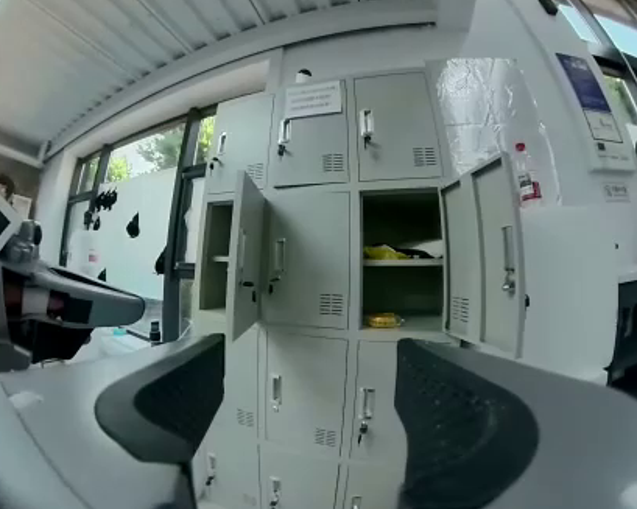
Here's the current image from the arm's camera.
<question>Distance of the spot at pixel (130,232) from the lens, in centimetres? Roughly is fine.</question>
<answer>199 centimetres</answer>
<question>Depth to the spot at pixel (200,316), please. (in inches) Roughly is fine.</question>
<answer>32 inches</answer>
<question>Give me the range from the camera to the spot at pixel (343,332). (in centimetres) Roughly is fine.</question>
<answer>68 centimetres</answer>
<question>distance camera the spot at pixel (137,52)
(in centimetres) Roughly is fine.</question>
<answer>130 centimetres</answer>
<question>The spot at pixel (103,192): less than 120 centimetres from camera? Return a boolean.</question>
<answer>false</answer>
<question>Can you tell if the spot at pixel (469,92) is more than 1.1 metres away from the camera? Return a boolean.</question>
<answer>false</answer>
